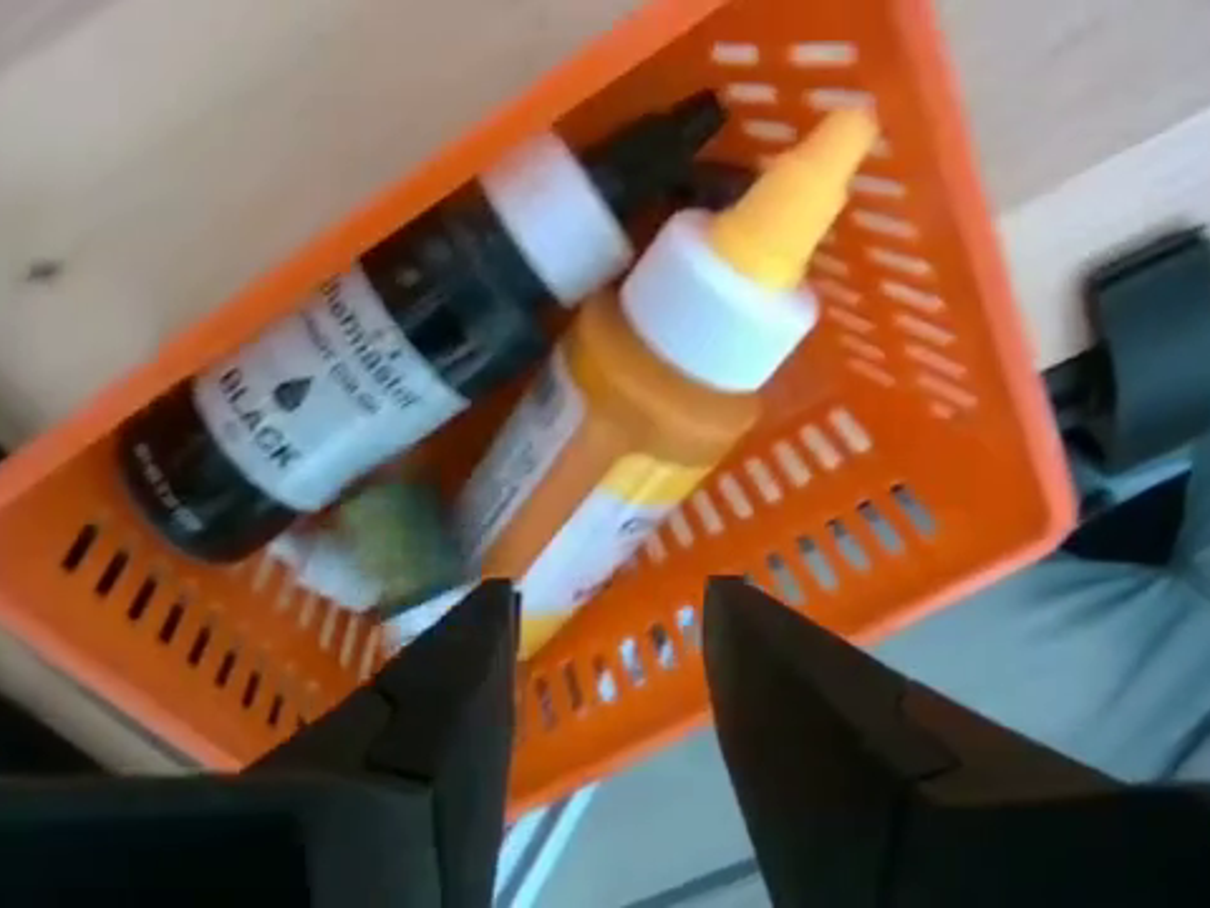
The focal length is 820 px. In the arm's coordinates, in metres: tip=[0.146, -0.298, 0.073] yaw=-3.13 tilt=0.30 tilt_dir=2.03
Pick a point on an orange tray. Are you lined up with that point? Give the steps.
Orange tray: at (954, 329)
Where the gripper would land: (561, 454)
Error right in the picture ≈ 0.062 m
Error up in the picture ≈ 0.021 m
Picture right, in the arm's axes = (cos(yaw), sin(yaw)) = (cos(-3.13), sin(-3.13)) = (-1.000, -0.012)
Picture up, in the arm's axes = (-sin(yaw), cos(yaw)) = (0.012, -1.000)
Move = error right * picture right + error up * picture up = 0.062 * (-1.000, -0.012) + 0.021 * (0.012, -1.000) = (-0.062, -0.022) m
Target = tip + move = (0.146, -0.298) + (-0.062, -0.022) = (0.084, -0.320) m
Length of the move = sqrt((-0.062)^2 + (-0.022)^2) = 0.066 m
Lined up (within 0.02 m)? 0.066 >= 0.02, so no
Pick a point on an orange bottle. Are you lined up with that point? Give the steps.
Orange bottle: at (649, 402)
Where the gripper would land: (561, 454)
Error right in the picture ≈ 0.013 m
Error up in the picture ≈ 0.013 m
Picture right, in the arm's axes = (cos(yaw), sin(yaw)) = (cos(-3.13), sin(-3.13)) = (-1.000, -0.012)
Picture up, in the arm's axes = (-sin(yaw), cos(yaw)) = (0.012, -1.000)
Move = error right * picture right + error up * picture up = 0.013 * (-1.000, -0.012) + 0.013 * (0.012, -1.000) = (-0.013, -0.013) m
Target = tip + move = (0.146, -0.298) + (-0.013, -0.013) = (0.133, -0.311) m
Length of the move = sqrt((-0.013)^2 + (-0.013)^2) = 0.018 m
Lined up (within 0.02 m)? 0.018 < 0.02, so yes
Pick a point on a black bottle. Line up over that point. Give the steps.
Black bottle: at (346, 379)
Where the gripper would land: (561, 454)
Error right in the picture ≈ -0.035 m
Error up in the picture ≈ 0.010 m
Picture right, in the arm's axes = (cos(yaw), sin(yaw)) = (cos(-3.13), sin(-3.13)) = (-1.000, -0.012)
Picture up, in the arm's axes = (-sin(yaw), cos(yaw)) = (0.012, -1.000)
Move = error right * picture right + error up * picture up = -0.035 * (-1.000, -0.012) + 0.010 * (0.012, -1.000) = (0.035, -0.010) m
Target = tip + move = (0.146, -0.298) + (0.035, -0.010) = (0.181, -0.308) m
Length of the move = sqrt(0.035^2 + (-0.010)^2) = 0.036 m
Lined up before the move (within 0.02 m)? 0.036 >= 0.02, so no
